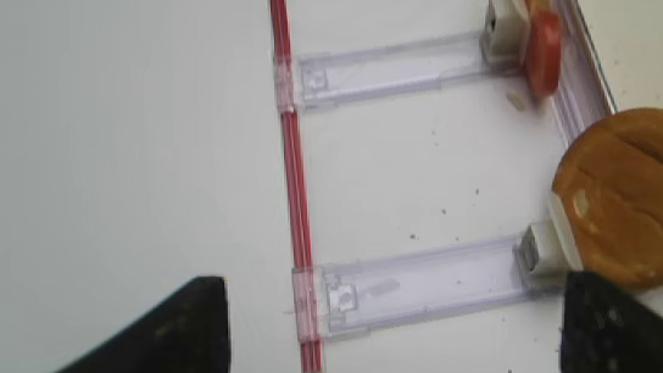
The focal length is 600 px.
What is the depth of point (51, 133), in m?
0.373
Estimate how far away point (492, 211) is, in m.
0.336
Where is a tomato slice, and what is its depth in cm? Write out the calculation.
Location: (542, 53)
Edge pixels: (542, 10), (542, 96)
Apparent span = 96 - 10 = 86 px
True span: about 4.6 cm
Depth = focal length * true span / apparent span = 600 * 4.6 / 86 = 32.1 cm
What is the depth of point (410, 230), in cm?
33.5
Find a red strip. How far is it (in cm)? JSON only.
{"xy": [294, 157], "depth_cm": 35.7}
